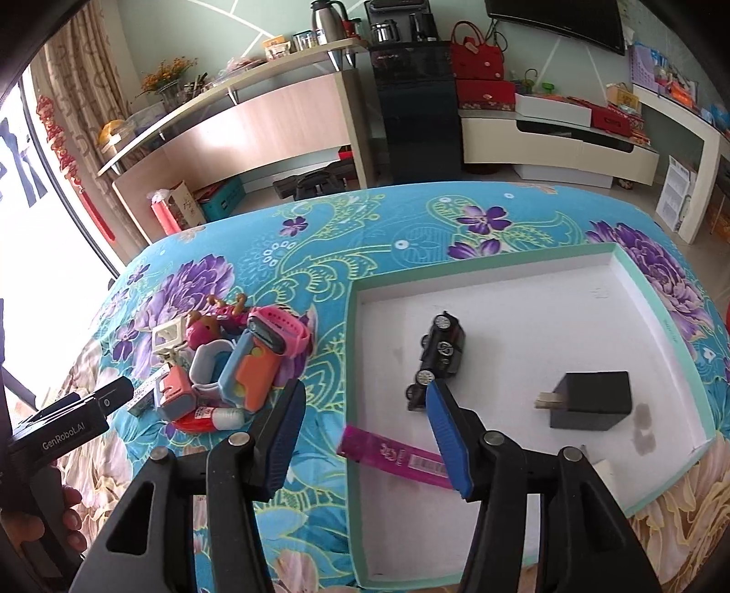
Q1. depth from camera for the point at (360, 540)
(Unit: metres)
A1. Maybe 0.123 metres.

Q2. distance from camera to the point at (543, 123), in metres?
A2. That's 0.864 metres.

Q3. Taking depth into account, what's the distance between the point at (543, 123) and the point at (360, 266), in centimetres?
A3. 129.9 centimetres

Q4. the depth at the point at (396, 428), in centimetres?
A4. Roughly 18.1 centimetres.

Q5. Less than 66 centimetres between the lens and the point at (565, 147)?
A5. No

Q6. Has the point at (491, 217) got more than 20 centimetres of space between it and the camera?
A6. Yes

